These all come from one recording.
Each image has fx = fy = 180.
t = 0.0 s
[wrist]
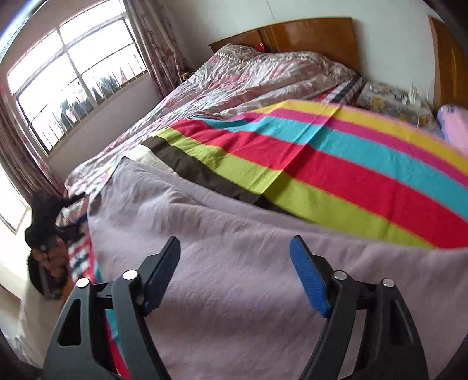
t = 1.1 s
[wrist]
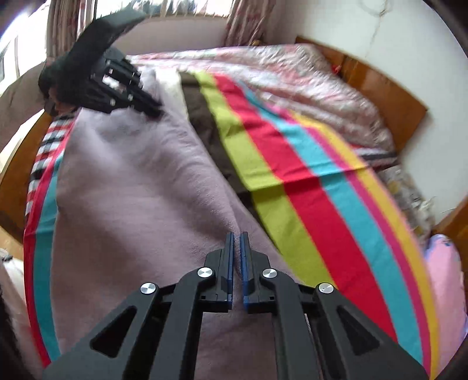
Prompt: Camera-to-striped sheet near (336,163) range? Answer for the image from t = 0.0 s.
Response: 8.0 inches

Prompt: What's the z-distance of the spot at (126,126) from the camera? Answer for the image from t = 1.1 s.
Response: 7.9 inches

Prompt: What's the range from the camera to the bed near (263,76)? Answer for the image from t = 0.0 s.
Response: 37.9 inches

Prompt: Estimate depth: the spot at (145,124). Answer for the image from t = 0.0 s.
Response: 44.4 inches

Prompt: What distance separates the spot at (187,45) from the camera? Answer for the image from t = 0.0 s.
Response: 62.4 inches

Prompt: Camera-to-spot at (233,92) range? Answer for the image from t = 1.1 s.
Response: 14.0 inches

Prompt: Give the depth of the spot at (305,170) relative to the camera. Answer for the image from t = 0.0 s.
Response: 8.4 inches

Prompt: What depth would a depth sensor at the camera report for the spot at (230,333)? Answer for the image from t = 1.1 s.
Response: 3.8 inches

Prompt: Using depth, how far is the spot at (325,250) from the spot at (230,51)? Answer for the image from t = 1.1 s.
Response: 56.2 inches

